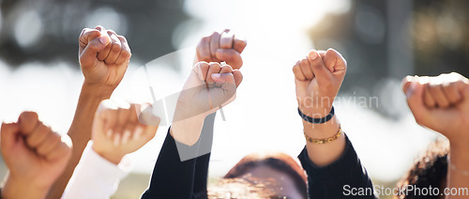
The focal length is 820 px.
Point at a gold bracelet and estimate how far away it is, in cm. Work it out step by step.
Pixel: (325, 139)
Edges: (306, 140), (342, 132)
Size in pixels = sqrt((342 - 306)^2 + (140 - 132)^2) = 37 px
Actual size: about 6.3 cm
Distance from the camera = focal length * actual size / size in pixels = 820 * 6.3 / 37 = 139.6 cm
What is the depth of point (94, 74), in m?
1.482
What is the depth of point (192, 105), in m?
1.292
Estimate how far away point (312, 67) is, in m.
1.356
